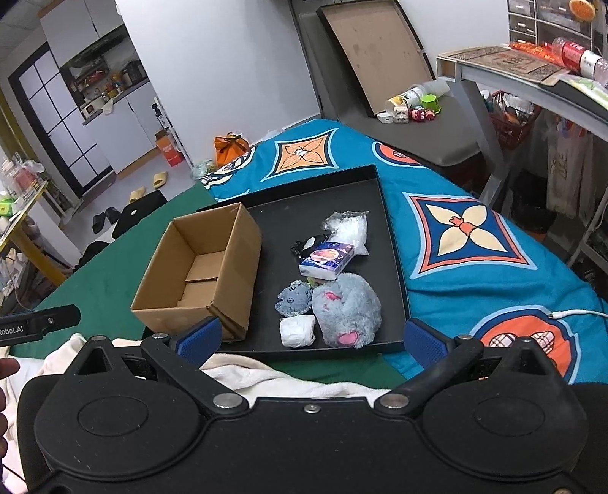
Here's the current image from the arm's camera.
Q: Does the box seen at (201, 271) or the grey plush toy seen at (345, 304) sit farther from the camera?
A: The box.
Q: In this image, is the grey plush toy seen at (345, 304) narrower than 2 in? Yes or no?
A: No.
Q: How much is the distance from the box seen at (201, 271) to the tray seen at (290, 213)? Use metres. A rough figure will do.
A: 0.20 m.
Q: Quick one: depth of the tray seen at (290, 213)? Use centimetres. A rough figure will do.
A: 54 cm.
